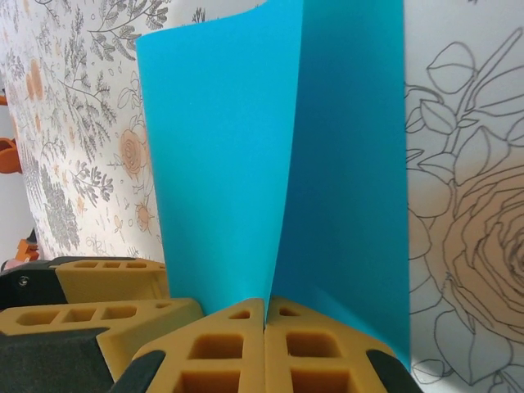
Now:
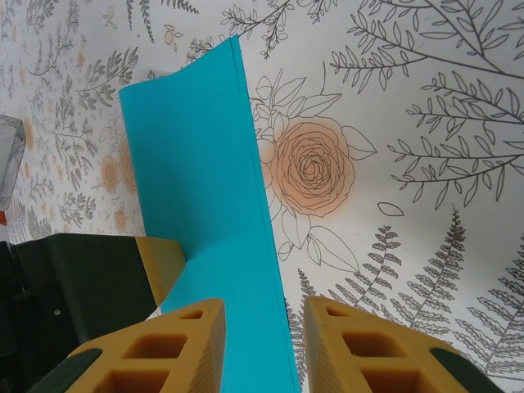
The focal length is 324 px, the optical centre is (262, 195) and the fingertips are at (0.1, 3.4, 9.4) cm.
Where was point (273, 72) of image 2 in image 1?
[488, 36]
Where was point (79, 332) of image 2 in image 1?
out of view
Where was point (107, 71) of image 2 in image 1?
[130, 5]
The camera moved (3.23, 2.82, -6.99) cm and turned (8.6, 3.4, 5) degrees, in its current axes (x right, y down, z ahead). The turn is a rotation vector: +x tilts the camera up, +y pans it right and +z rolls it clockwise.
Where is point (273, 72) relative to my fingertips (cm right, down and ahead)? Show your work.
Match in image 1: (488, 36)
Lens distortion: small
Corrected for the turn = (488, 36) rotated by (-8.6, -3.4, -5) degrees = (437, 81)
Parallax in x = 437 - 273 = 164 px
Pixels from centre = 437 - 262 = 175 px
Depth = (focal length * move right - pixels from centre * move ahead) / parallax = (324 * 3.23 - 175 * (-6.99)) / 164 = (1046.52 - (-1223.25)) / 164 = 2269.77 / 164 = 13.8 cm
Right of the camera = (x - centre x) * depth / focal length = (273 - 262) * 13.8 / 324 = 0.5 cm
Down from the camera = (y - centre y) * depth / focal length = (72 - 195) * 13.8 / 324 = -5.2 cm
From the fingertips = (right, down, depth) - fingertips = (0.5, -5.2, 13.8) - (0.1, 3.4, 9.4) = (0.4, -8.6, 4.4) cm
If I closed now, would that point be between the fingertips? no
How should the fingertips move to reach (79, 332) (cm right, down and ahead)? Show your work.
Match in image 1: out of view, so can't triangulate
Estimated depth: about 13.5 cm
Right of the camera = (x - centre x) * depth / focal length = (79 - 262) * 13.5 / 324 = -7.6 cm
Down from the camera = (y - centre y) * depth / focal length = (332 - 195) * 13.5 / 324 = 5.7 cm
From the fingertips = (right, down, depth) - fingertips = (-7.6, 5.7, 13.5) - (0.1, 3.4, 9.4) = (-7.7, 2.3, 4.1) cm
If I closed now, would that point be between the fingertips? no
